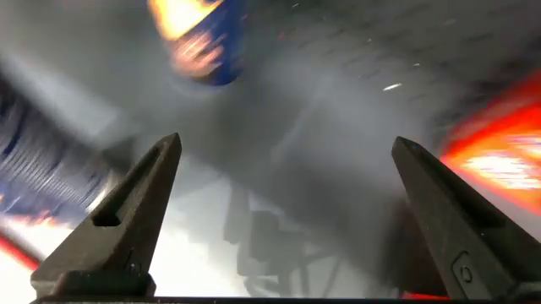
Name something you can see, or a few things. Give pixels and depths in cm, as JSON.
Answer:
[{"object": "blurred blue can", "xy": [199, 42], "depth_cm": 24.0}]

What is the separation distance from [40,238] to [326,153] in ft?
0.88

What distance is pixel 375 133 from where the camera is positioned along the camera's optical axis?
30.8 centimetres

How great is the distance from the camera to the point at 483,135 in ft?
0.77

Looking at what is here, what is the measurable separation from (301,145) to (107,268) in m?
0.24

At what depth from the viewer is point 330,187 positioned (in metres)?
0.28

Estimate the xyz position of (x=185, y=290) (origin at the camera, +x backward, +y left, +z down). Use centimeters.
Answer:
(-22.0, 6.7, 11.1)

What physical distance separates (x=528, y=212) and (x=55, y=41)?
0.53m

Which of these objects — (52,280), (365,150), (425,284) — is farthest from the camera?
(365,150)

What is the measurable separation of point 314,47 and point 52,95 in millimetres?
287

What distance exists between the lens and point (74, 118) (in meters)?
0.27

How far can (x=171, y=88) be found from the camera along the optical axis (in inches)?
11.85

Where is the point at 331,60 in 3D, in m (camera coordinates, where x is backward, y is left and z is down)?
(-0.333, -0.075, -0.110)

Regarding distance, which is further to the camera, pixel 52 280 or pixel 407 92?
pixel 407 92

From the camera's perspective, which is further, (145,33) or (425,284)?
(145,33)

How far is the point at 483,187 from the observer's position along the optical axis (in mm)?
278

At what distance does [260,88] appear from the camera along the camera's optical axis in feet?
1.05

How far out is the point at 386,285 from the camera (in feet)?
0.78
